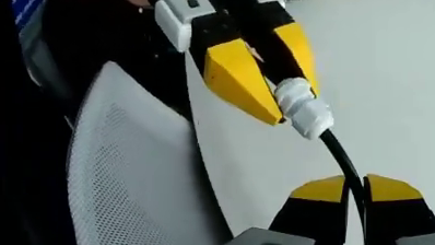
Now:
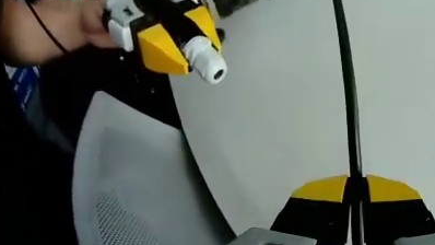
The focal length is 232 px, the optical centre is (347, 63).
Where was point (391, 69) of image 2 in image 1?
[419, 123]
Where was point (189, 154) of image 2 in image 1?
[195, 150]
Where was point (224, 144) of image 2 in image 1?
[240, 155]
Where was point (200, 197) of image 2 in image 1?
[203, 201]
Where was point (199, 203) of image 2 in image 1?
[201, 208]
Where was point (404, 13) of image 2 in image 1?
out of view
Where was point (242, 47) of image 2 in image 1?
hidden
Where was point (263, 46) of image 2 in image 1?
hidden
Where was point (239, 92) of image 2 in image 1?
hidden
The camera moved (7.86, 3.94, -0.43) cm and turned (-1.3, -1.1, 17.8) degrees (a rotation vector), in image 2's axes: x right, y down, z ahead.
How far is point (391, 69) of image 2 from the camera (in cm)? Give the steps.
Same point in image 1: (419, 123)
Lens distortion: too large to triangulate
Estimated depth ≈ 36.3 cm
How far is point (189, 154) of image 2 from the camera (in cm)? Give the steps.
Same point in image 1: (195, 150)
Lens distortion: too large to triangulate
Estimated depth ≈ 27.8 cm
